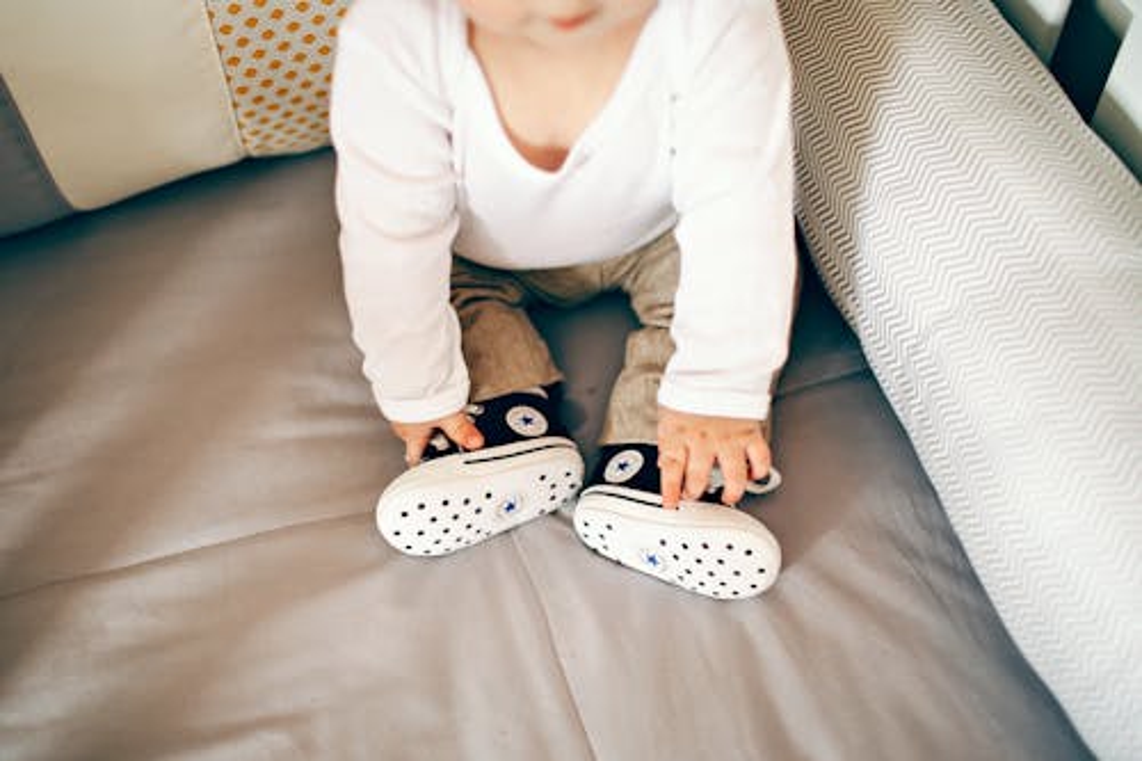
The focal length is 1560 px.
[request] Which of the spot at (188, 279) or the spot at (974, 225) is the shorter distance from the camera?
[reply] the spot at (974, 225)
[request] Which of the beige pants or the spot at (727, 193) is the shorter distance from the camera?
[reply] the spot at (727, 193)
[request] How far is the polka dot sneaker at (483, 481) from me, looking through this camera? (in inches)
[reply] 34.5 inches
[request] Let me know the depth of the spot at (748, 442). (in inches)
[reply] 35.0 inches
